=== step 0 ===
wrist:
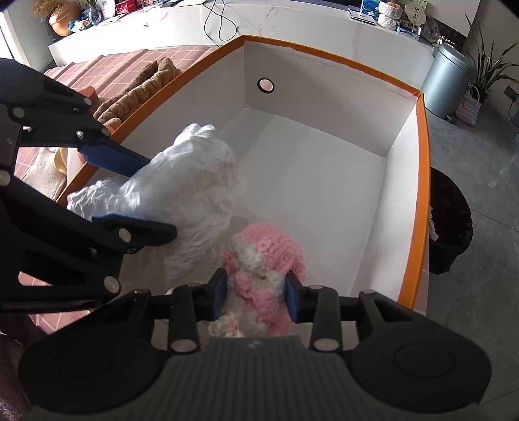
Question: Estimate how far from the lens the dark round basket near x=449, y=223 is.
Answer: 49.7 cm

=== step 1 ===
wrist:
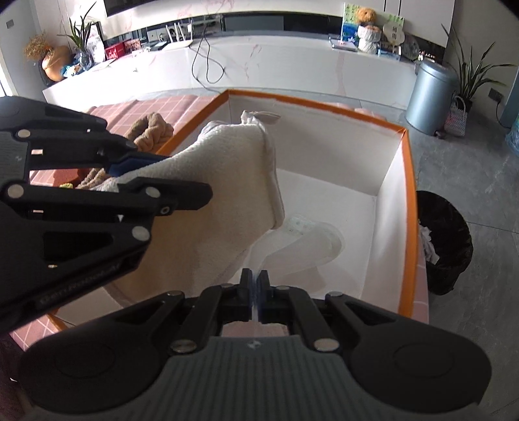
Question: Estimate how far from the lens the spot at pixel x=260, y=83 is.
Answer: 134.2 cm

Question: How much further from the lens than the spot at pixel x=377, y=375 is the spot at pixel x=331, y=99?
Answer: 124.7 cm

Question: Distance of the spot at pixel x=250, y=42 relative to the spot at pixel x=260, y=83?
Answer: 28.2 cm

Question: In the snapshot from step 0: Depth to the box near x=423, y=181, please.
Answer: 14.1 cm

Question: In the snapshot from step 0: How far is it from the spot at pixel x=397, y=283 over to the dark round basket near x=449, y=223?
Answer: 57.0 cm

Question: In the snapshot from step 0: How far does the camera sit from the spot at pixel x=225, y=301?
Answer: 12.8 cm

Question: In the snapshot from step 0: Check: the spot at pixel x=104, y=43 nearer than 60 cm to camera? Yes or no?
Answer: no

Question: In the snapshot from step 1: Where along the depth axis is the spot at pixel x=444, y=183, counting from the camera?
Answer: 88.1 cm

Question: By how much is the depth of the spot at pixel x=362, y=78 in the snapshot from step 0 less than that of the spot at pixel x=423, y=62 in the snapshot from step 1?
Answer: 66.2 cm

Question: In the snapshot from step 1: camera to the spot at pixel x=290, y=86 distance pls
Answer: 131.9 cm

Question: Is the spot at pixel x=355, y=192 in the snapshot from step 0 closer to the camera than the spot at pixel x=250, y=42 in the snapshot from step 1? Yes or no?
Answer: yes

